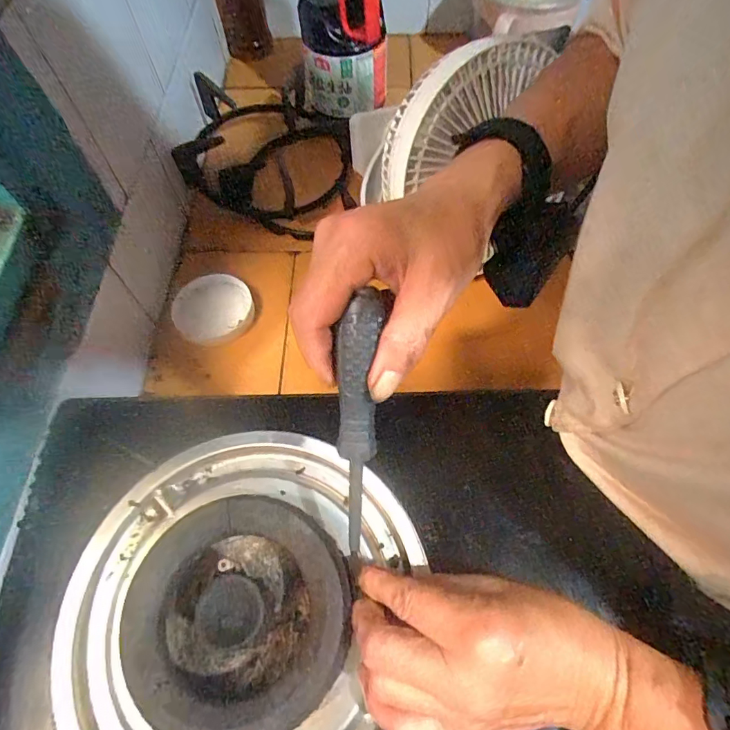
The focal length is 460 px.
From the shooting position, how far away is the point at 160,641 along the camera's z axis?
235 millimetres

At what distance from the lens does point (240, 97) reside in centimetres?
67.7

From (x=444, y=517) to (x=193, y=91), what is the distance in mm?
566

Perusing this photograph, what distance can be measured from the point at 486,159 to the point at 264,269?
0.323m

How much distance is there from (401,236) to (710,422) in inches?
5.76

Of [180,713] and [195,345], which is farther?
[195,345]

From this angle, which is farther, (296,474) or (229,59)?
(229,59)

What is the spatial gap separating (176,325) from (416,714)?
383mm

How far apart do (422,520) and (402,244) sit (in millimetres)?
173

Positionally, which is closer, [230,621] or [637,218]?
[637,218]

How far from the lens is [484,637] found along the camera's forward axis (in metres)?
0.198

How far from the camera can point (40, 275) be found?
1.028 ft

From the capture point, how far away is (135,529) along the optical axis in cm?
29.2

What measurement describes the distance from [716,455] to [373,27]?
0.587m

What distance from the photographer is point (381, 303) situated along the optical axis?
205 mm

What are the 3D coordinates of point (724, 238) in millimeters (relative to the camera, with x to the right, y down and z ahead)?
(134, -47, 173)

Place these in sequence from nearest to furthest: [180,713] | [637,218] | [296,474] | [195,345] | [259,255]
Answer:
1. [637,218]
2. [180,713]
3. [296,474]
4. [195,345]
5. [259,255]

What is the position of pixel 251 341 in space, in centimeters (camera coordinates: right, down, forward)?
(-11.3, -2.4, 46.2)

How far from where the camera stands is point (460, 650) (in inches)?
7.85

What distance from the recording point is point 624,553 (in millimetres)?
271

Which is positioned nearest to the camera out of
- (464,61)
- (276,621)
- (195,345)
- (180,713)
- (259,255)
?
(180,713)

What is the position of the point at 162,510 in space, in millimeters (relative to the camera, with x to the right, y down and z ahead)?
(-129, 93, 296)

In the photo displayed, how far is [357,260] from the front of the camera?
19.0 cm
